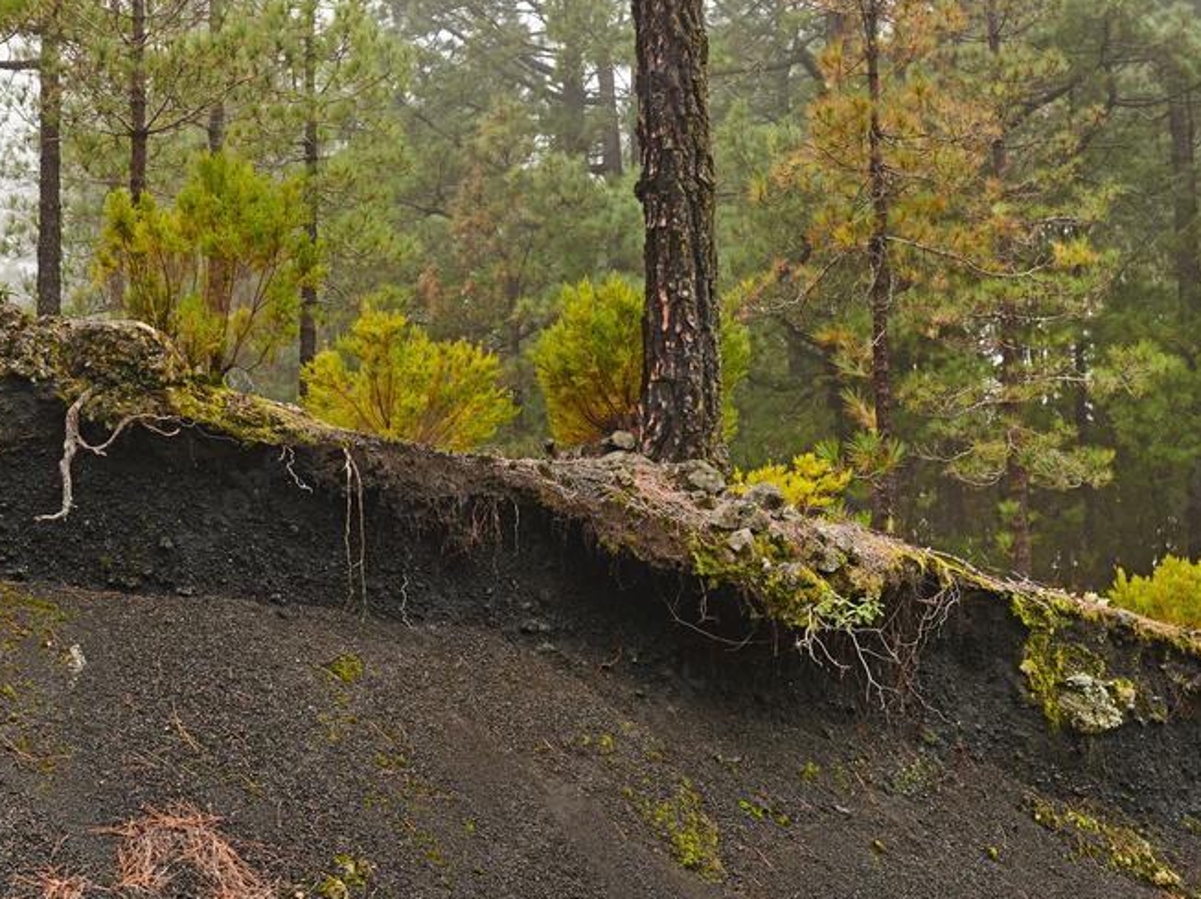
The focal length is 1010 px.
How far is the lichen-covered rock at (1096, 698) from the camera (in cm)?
458.2
